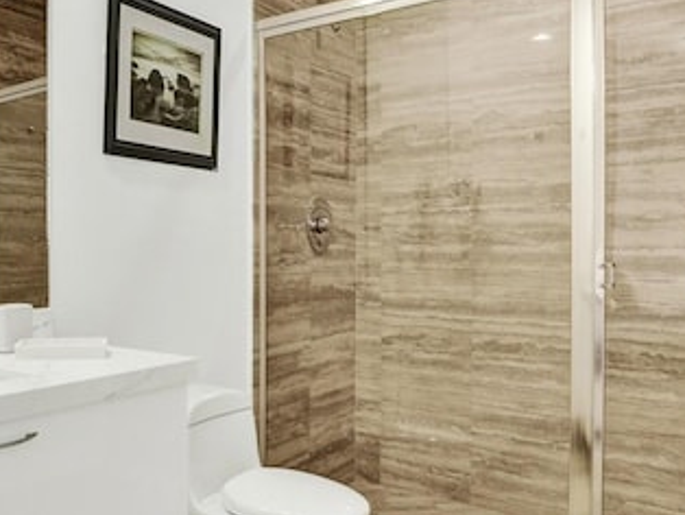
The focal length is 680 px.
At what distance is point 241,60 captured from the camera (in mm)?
2409

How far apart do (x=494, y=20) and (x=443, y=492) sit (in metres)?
1.58

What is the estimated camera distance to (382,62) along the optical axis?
2551mm

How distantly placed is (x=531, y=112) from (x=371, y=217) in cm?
64

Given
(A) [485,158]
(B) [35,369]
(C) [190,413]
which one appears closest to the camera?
(B) [35,369]

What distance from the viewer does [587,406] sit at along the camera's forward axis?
220 centimetres

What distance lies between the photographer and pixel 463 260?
241 cm

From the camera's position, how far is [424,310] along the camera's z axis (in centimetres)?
247

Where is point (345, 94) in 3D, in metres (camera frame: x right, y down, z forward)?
(0.00, -0.61, 2.60)

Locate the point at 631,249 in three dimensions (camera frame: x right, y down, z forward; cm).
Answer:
(82, -2, 217)

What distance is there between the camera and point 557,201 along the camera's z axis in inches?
89.1

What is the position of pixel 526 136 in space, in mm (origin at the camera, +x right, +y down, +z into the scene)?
(570, -387, 2318)

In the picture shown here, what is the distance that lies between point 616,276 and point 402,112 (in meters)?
0.90

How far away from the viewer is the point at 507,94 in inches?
92.6

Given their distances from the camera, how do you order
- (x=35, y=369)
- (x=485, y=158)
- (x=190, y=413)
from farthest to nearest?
(x=485, y=158) > (x=190, y=413) > (x=35, y=369)

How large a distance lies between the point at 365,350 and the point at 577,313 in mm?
737

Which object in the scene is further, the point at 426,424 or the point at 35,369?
the point at 426,424

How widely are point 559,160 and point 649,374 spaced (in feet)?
2.24

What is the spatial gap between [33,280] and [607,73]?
1762 mm

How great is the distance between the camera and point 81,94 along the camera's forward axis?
176cm

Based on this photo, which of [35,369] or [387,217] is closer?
[35,369]

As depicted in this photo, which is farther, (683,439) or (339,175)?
(339,175)

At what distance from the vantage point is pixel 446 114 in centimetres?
246
